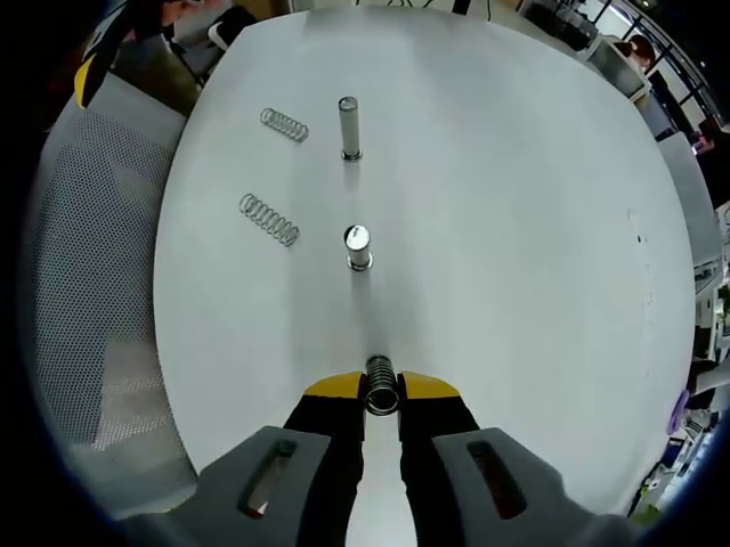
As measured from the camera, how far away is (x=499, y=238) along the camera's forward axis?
0.169 meters

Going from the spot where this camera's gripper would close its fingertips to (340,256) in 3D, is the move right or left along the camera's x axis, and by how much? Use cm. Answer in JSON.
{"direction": "left", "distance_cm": 2.7}

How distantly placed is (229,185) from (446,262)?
0.184 metres

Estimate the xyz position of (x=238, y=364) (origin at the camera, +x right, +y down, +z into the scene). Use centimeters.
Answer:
(-9.9, 7.0, 14.5)

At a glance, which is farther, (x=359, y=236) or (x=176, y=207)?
(x=176, y=207)

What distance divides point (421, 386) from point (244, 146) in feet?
0.741

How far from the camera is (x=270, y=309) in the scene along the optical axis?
153 millimetres

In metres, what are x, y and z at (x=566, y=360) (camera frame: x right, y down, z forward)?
(0.172, 0.083, 0.154)

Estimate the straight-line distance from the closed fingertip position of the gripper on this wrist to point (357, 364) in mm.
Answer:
29

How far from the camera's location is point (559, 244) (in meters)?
0.171

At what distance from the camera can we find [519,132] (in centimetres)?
19.1

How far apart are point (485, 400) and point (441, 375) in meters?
0.045

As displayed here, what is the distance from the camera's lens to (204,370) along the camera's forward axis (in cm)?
14.2

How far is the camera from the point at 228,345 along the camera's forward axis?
0.147 m

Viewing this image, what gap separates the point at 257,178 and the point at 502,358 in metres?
0.237

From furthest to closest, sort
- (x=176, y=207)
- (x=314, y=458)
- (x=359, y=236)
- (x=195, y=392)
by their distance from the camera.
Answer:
1. (x=176, y=207)
2. (x=195, y=392)
3. (x=359, y=236)
4. (x=314, y=458)

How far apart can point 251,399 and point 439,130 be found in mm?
267

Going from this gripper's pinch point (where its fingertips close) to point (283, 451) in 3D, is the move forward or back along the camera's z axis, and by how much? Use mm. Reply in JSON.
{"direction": "back", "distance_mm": 77}

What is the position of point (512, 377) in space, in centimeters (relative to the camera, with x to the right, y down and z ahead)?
(10.7, 8.5, 15.1)

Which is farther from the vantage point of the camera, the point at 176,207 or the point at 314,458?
the point at 176,207

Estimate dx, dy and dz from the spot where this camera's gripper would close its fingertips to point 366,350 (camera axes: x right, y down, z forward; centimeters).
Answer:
(-0.9, -0.8, 2.6)

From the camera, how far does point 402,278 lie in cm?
16.0

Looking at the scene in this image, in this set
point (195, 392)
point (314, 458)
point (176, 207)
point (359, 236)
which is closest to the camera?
point (314, 458)

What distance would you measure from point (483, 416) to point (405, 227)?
0.156 meters

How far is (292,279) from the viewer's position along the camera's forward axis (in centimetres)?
15.7

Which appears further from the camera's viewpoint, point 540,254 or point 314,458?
point 540,254

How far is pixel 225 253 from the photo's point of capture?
0.519 feet
